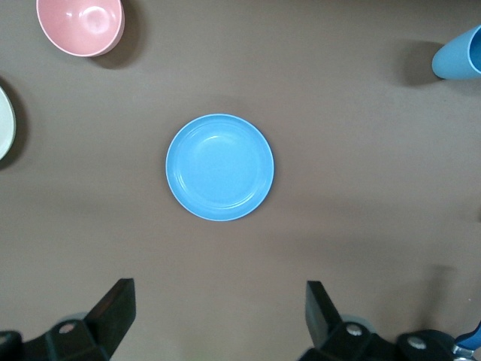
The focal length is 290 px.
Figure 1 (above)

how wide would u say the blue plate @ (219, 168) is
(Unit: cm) Probably around 20.1 cm.
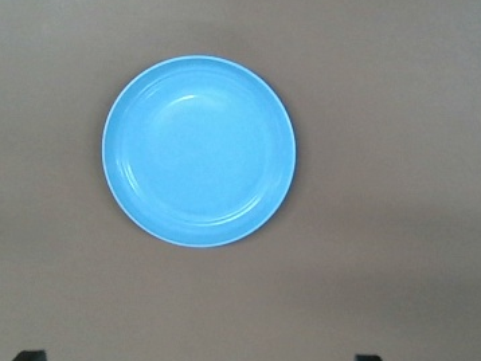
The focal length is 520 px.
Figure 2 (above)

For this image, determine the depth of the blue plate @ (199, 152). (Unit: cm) Looks like 55.2 cm.
